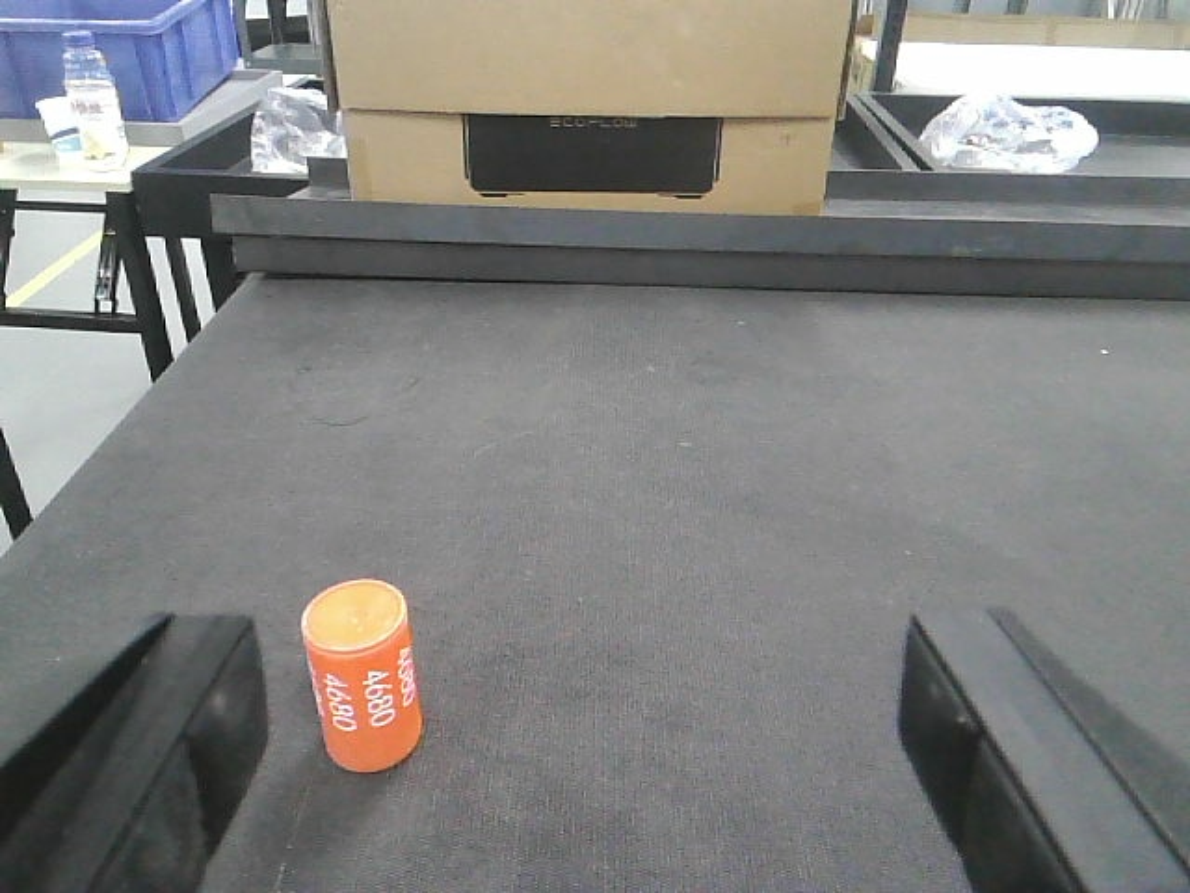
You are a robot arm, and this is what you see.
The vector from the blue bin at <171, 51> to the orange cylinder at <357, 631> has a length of 1.298m.
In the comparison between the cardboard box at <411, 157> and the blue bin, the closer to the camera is the cardboard box.
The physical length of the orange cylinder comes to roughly 0.088m.
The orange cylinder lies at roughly 0.397m from the camera.
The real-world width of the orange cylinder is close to 0.043m.
